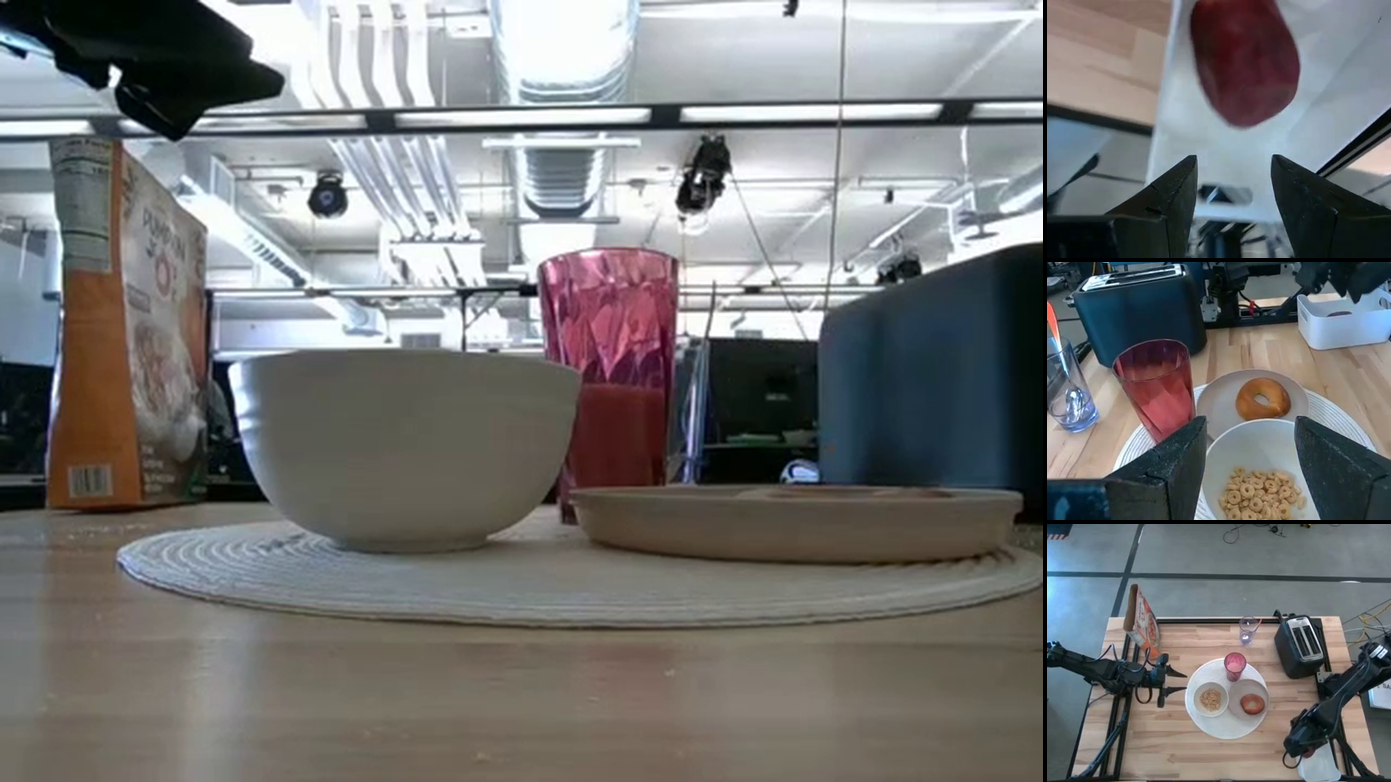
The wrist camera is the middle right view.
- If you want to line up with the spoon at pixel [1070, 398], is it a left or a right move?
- left
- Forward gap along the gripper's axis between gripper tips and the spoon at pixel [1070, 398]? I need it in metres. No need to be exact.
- 0.28 metres
